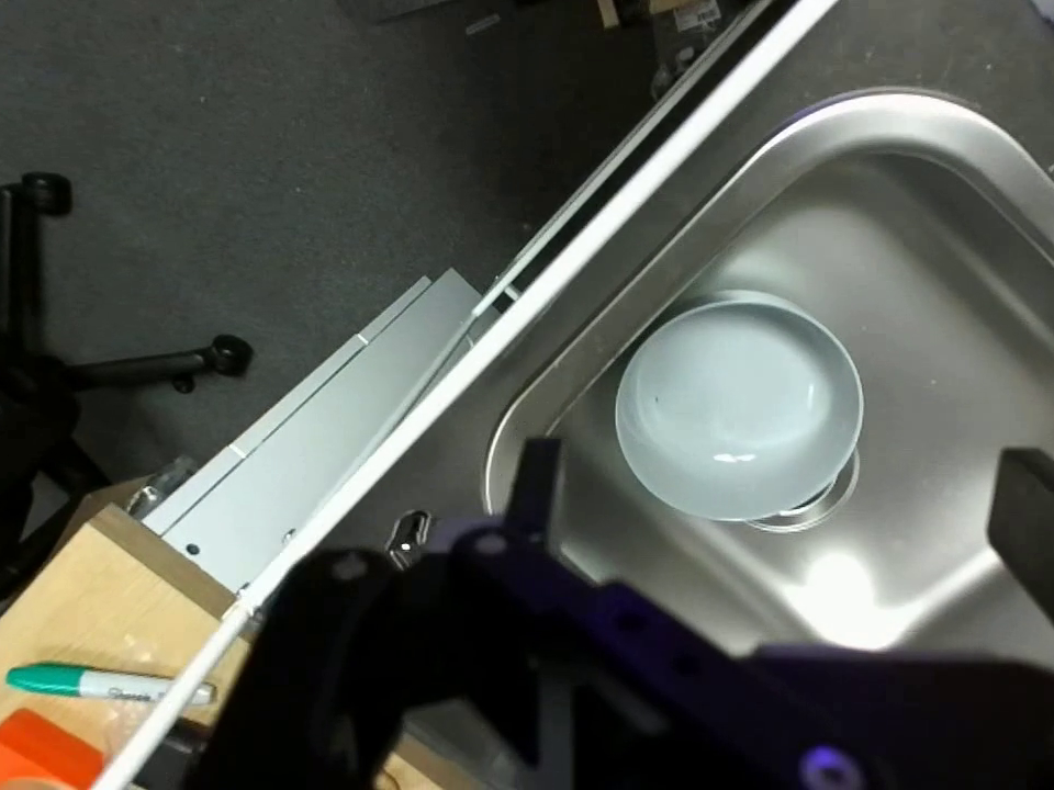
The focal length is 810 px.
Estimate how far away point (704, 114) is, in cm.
37.7
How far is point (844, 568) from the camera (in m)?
0.697
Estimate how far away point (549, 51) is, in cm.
128.5
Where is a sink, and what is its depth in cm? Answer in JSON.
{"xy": [955, 295], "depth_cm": 59.7}
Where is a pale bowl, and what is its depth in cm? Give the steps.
Pixel: (740, 407)
Edge pixels: (674, 507), (804, 313)
Size in the image = √((804 - 674)² + (507 - 313)²) = 234 px
True size ≈ 17.7 cm
Depth = focal length × true size / size in the image = 810 × 17.7 / 234 = 61.3 cm
